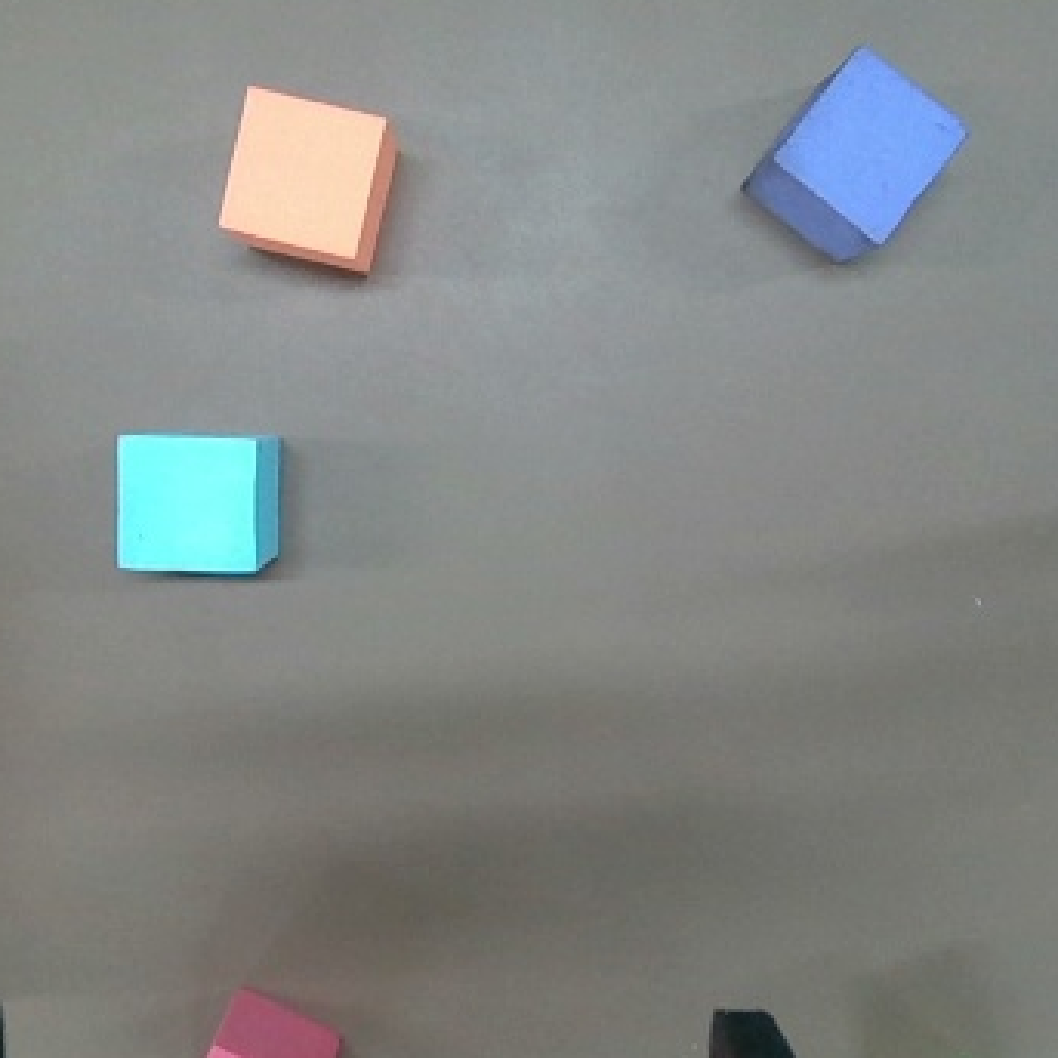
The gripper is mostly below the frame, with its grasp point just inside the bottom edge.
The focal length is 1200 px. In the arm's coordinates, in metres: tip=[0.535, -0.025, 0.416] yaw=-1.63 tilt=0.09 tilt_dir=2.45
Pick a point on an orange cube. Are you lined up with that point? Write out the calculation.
Orange cube: pixel (316, 161)
Spot straight below the gripper: (462, 574)
Gap right in the picture ≈ -0.057 m
Gap up in the picture ≈ 0.185 m
Picture right, in the arm's axes = (cos(yaw), sin(yaw)) = (cos(-1.63), sin(-1.63)) = (-0.059, -0.998)
Picture up, in the arm's axes = (-sin(yaw), cos(yaw)) = (0.998, -0.059)
Move = gap right * picture right + gap up * picture up = -0.057 * (-0.059, -0.998) + 0.185 * (0.998, -0.059) = (0.188, 0.046) m
Target = tip + move = (0.535, -0.025) + (0.188, 0.046) = (0.723, 0.021) m
Length of the move = sqrt(0.188^2 + 0.046^2) = 0.194 m
Lined up (within 0.02 m)? 0.194 >= 0.02, so no
